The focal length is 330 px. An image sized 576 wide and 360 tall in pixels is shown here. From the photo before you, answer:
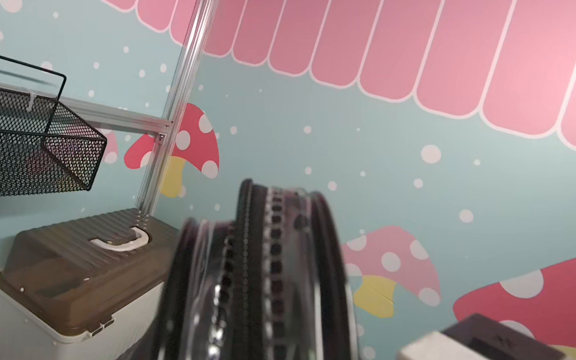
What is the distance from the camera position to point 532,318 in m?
0.593

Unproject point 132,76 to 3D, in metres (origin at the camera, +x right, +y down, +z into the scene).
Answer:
(-0.348, -0.217, 0.662)

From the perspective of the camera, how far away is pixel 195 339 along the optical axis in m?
0.063

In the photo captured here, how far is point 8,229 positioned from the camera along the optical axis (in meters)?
0.537

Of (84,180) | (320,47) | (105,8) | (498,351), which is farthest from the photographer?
(320,47)

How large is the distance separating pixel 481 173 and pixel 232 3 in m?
0.629

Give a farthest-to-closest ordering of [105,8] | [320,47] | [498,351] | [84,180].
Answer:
[320,47], [105,8], [84,180], [498,351]

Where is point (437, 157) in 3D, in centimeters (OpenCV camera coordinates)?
(26.0, -4.4, 62.5)

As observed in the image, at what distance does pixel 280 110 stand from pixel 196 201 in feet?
0.973

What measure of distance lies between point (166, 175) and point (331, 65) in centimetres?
48.4

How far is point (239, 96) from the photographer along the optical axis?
751 mm

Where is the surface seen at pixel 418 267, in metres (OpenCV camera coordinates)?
(0.223, 0.138, 0.640)

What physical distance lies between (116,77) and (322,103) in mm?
442

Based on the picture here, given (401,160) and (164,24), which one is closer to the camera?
(401,160)

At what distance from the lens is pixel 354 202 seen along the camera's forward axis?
67.2cm

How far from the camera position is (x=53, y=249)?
49.4 cm

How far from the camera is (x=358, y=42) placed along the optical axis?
2.170 ft

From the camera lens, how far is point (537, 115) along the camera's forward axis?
580 millimetres

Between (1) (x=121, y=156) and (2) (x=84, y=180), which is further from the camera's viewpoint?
(1) (x=121, y=156)

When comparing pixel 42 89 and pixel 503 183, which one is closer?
pixel 42 89

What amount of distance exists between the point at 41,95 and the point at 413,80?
658mm

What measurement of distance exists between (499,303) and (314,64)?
504 mm

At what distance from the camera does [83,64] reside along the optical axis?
0.550m
